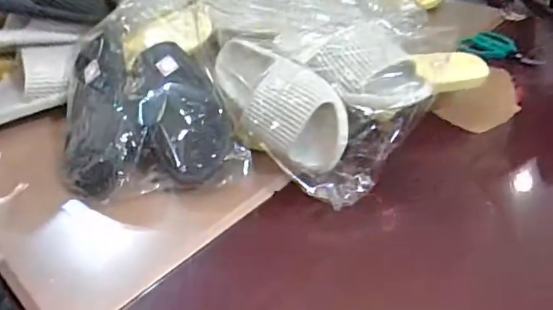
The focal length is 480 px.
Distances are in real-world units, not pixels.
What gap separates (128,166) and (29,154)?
0.768 ft

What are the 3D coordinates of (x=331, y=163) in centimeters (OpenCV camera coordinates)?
(6.5, 1.1, 56.7)

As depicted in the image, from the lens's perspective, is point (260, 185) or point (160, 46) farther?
point (160, 46)

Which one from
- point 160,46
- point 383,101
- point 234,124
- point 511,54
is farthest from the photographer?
point 511,54

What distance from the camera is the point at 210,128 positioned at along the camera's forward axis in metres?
0.598

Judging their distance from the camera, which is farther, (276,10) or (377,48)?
(276,10)

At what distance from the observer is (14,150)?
73.3 centimetres

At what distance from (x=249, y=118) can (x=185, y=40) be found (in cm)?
21.9

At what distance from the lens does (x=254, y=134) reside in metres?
0.585

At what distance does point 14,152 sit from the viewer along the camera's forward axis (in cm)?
73.2

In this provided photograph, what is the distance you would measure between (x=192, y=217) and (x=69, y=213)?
15.3 cm

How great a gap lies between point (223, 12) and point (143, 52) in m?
0.145

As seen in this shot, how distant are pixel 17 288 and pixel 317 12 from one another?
0.579 meters

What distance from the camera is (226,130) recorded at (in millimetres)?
602

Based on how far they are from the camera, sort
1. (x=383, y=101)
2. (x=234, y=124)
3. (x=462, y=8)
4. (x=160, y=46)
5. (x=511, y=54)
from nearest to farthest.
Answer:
1. (x=383, y=101)
2. (x=234, y=124)
3. (x=160, y=46)
4. (x=511, y=54)
5. (x=462, y=8)

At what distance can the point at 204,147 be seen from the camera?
594 mm

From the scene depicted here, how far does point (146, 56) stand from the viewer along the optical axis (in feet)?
2.307

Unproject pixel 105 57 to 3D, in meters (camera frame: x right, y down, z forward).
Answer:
(-0.250, -0.143, 0.705)

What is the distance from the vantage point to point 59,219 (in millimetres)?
599

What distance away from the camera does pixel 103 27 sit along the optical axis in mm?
718

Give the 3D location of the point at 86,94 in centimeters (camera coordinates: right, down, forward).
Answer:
(-27.6, -8.8, 70.2)

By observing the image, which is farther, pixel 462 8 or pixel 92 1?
pixel 462 8

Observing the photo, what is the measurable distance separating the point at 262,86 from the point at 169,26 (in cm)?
23.4
